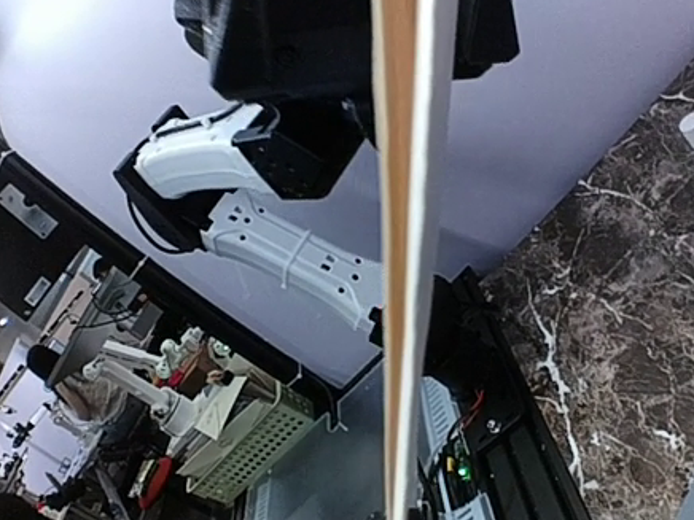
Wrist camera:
Pixel (72,139) is it farther from camera than pixel (691,318)? Reply YES or NO.
=> YES
is pixel (142,85) closer than 10 inches to the camera
Reply YES or NO.
=> NO
Give the depth of pixel (23,99) relative to the camera. (Unit: inches) Answer in a sentence.
=> Pixel (23,99) sits about 25.2 inches away.
Can you tell how far pixel (183,360) is from the camera (inches)? Tell me briefly.
=> Estimated at 48.6 inches.
Who's farther from the camera here, pixel (152,312) or pixel (265,364)? Tell me briefly.
=> pixel (152,312)
Give me the direct distance from pixel (23,99) to pixel (72,139). (Unit: inches) Answer in a sentence.
=> My estimate is 3.8 inches.
